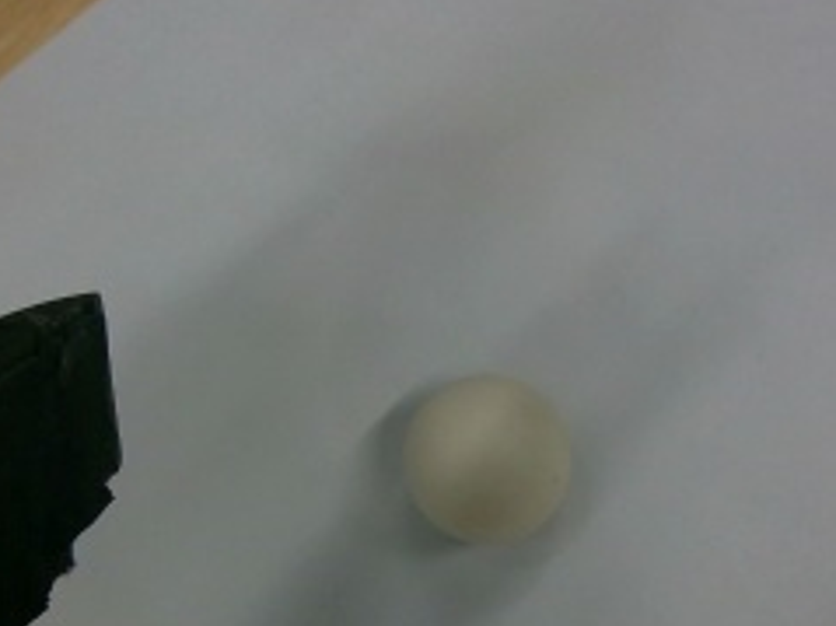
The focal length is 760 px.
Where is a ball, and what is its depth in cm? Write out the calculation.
Pixel: (484, 456)
Opposite edges: (397, 459), (571, 459)
Apparent size = 571 - 397 = 174 px
Real size ~ 4.1 cm
Distance from the camera = focal length * real size / apparent size = 760 * 4.1 / 174 = 17.9 cm
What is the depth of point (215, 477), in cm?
20.8
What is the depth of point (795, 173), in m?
0.224
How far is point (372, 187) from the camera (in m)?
0.233
